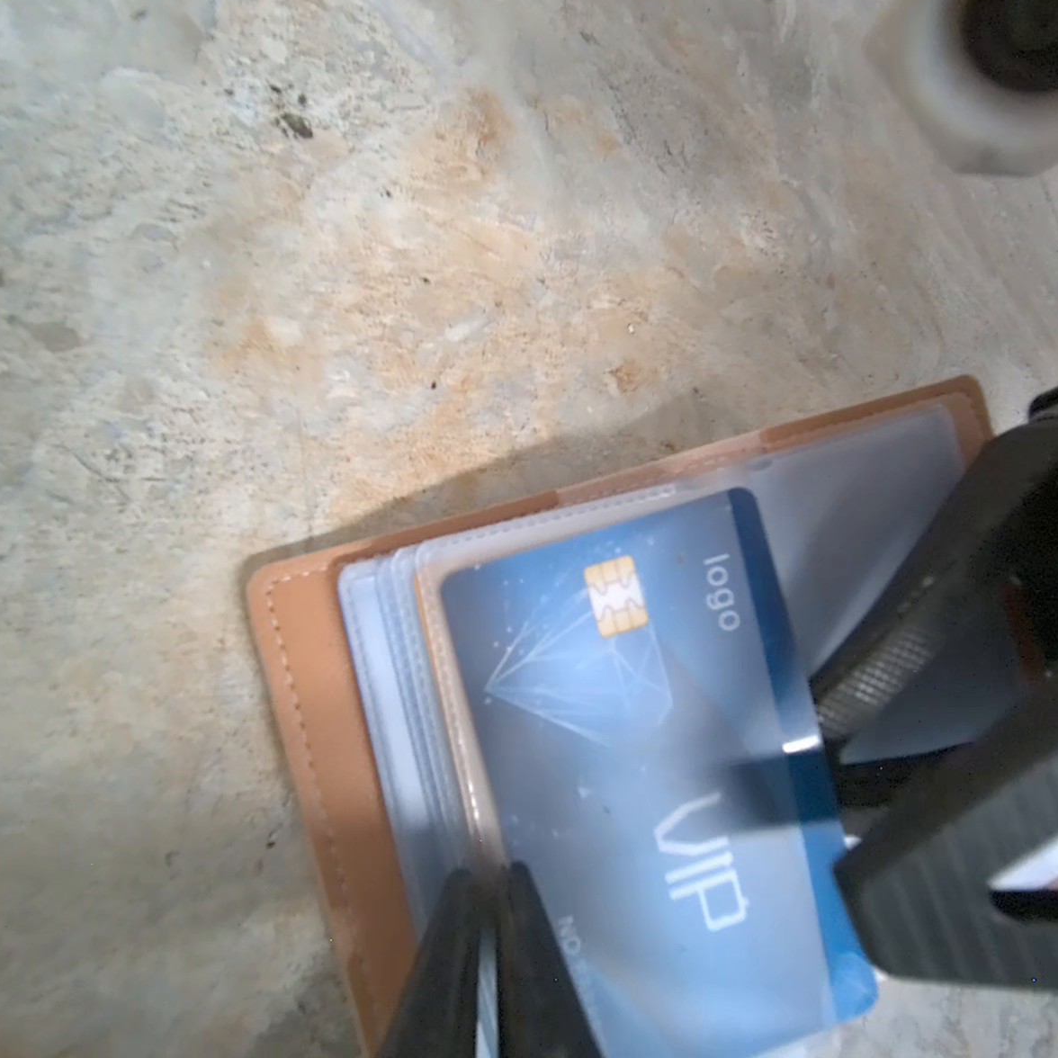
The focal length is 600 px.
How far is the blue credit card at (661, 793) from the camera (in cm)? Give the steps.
Physical span ≈ 5.3 cm
Edge pixels: (503, 836), (820, 751)
Span in pixels = √((820 − 503)² + (836 − 751)²) = 328 px
Depth = focal length × physical span / span in pixels = 600 × 5.3 / 328 = 9.7 cm
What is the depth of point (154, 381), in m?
0.098
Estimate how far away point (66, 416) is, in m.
0.092
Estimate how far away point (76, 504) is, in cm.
9.1
